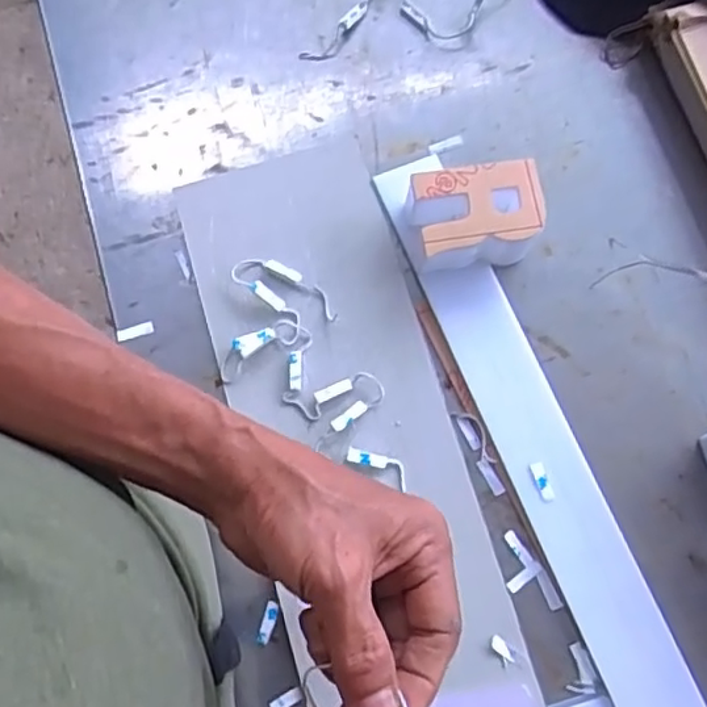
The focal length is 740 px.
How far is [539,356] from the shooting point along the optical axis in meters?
0.502

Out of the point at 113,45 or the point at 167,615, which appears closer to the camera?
the point at 167,615

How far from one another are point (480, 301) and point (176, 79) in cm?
28.0

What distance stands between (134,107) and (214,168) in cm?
8.0

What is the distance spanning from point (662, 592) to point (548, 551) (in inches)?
3.08

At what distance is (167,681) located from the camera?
284mm

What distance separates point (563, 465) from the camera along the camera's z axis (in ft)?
1.560

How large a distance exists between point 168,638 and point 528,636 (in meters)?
0.256

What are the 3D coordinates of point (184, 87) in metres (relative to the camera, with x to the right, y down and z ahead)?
(-0.126, -0.199, 0.552)

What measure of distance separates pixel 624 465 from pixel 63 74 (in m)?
0.490

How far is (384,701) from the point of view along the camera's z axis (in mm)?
292

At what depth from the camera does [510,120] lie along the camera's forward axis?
1.769 feet

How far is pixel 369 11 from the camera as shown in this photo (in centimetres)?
56.0

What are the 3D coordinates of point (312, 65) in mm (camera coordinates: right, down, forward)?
(-31, -216, 553)

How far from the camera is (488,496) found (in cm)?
48.0

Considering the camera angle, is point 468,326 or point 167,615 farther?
point 468,326

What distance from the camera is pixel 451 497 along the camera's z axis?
47.8 centimetres

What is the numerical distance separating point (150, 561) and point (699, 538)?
34.9 cm

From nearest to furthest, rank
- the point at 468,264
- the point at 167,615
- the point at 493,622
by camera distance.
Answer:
the point at 167,615 → the point at 493,622 → the point at 468,264

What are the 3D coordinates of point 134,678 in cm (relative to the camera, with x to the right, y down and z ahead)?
(-7.9, 11.7, 26.7)

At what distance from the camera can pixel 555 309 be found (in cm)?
50.7

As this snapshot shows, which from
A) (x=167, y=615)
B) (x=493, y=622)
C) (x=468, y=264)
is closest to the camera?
(x=167, y=615)

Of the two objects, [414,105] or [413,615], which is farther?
[414,105]
